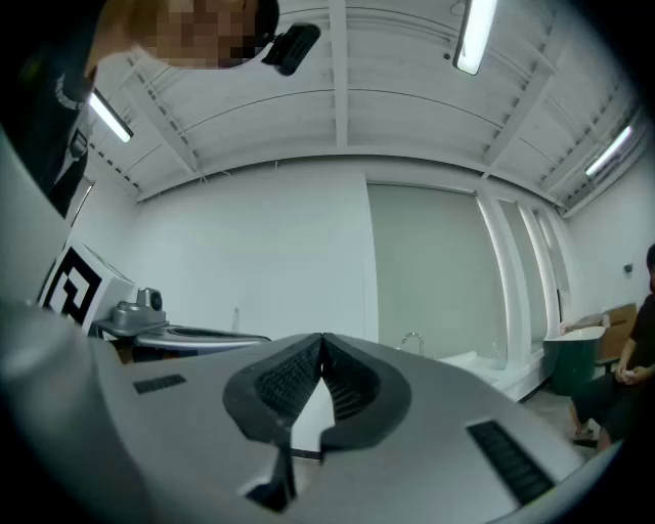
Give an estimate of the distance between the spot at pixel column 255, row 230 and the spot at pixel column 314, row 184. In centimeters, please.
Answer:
70.3 cm.
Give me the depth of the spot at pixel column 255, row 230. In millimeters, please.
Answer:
1316 mm.
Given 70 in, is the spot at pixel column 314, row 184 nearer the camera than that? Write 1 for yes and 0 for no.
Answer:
1
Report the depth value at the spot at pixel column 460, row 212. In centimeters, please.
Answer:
132.3 cm.
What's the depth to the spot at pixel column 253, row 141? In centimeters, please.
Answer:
127.9 cm.
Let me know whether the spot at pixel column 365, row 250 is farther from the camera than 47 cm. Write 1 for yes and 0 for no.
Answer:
1
